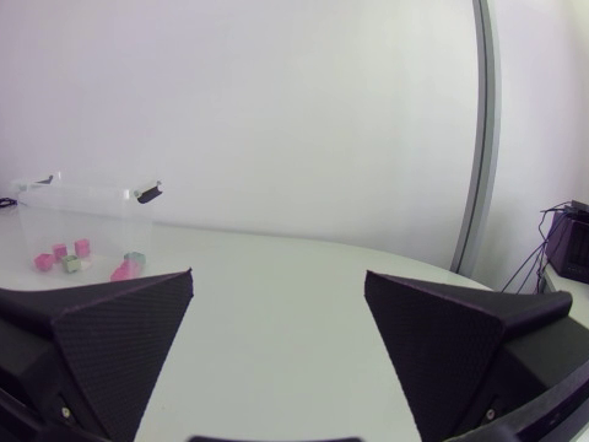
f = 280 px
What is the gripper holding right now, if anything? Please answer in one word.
Nothing
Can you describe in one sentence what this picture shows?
A gripper with two dark, textured fingers is open above a white table, with a clear plastic bin and some small pink and greenish blocks on the left and dark equipment with cables on the right.
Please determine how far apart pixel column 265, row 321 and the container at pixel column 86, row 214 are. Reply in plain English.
Going straight from pixel column 265, row 321 to the container at pixel column 86, row 214 covers 32.2 cm.
